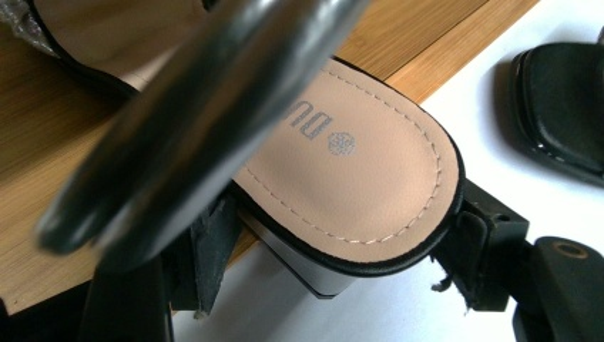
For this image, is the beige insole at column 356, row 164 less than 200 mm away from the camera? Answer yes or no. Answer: Yes
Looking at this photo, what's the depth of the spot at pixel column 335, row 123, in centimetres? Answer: The camera is 7.8 cm from the spot at pixel column 335, row 123.
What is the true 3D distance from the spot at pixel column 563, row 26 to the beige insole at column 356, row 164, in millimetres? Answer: That's roughly 229 mm.
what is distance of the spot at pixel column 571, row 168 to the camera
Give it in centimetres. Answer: It's about 15.0 cm away.
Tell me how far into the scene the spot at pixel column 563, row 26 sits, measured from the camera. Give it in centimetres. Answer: Around 20.5 cm.
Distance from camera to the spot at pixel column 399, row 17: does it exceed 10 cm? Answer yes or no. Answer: Yes
